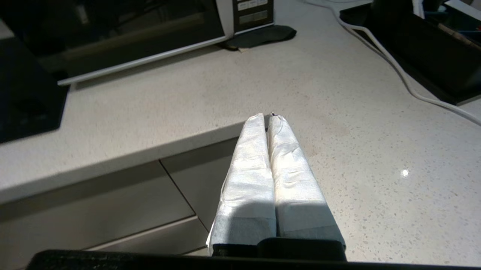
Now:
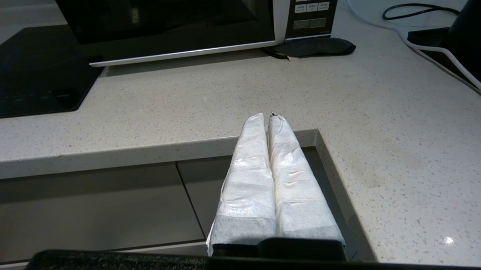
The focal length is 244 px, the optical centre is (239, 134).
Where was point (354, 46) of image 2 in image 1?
[295, 31]
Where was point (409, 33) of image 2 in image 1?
[341, 11]
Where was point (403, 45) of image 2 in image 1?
[336, 23]
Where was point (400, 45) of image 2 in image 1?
[334, 23]
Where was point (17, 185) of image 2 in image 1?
[25, 204]
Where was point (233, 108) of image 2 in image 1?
[199, 106]
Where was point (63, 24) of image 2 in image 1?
[11, 37]
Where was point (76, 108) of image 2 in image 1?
[58, 127]
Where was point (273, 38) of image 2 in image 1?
[223, 34]
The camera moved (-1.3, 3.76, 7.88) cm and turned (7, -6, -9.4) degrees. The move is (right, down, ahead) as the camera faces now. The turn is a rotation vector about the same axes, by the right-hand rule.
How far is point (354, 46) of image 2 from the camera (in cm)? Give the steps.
In image 1: (295, 31)
Lens distortion: small
With the camera's turn undone = (295, 31) rotated by (-7, 6, 9.4) degrees = (333, 74)
Parallax in y = 74 - 46 = 28 px
Pixels from centre = 74 - 134 = -60 px
Depth = (focal length * move down - pixels from centre * move ahead) / parallax = (244 * 3.76 - (-60) * 7.88) / 28 = (917.44 - (-472.8)) / 28 = 1390.24 / 28 = 49.7 cm
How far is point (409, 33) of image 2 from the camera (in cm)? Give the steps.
In image 1: (341, 11)
Lens distortion: small
With the camera's turn undone = (341, 11) rotated by (-7, 6, 9.4) degrees = (383, 61)
Parallax in y = 61 - 33 = 28 px
Pixels from centre = 61 - 134 = -73 px
Depth = (focal length * move down - pixels from centre * move ahead) / parallax = (244 * 3.76 - (-73) * 7.88) / 28 = (917.44 - (-575.24)) / 28 = 1492.68 / 28 = 53.3 cm
